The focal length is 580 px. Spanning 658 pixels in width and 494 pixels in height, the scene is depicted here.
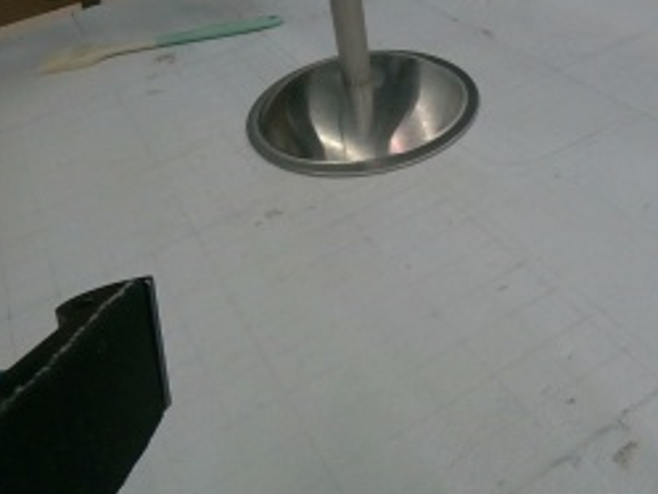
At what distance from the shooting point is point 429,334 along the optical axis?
0.748 feet

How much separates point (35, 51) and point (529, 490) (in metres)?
0.539

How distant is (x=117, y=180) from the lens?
1.158 ft

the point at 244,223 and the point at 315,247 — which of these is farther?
the point at 244,223

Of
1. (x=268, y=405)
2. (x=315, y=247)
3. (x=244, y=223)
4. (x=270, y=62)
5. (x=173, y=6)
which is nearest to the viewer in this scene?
(x=268, y=405)

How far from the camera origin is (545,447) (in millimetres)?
184

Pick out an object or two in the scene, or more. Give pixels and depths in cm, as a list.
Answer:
- stand (365,109): 35.3 cm
- brush (162,40): 50.1 cm

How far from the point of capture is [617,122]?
1.020ft

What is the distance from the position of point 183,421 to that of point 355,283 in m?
0.091

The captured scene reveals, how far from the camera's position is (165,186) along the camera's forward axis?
1.120ft

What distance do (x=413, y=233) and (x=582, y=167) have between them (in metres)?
0.098

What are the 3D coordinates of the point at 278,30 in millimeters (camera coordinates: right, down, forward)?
(-40, -176, 481)

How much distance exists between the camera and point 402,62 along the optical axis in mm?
389

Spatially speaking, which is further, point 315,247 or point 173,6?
point 173,6

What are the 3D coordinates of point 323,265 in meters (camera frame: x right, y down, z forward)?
(-0.002, 0.009, 0.268)

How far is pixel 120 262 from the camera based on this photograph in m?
0.297

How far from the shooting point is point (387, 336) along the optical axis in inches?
9.10

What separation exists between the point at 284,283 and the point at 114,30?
15.26 inches
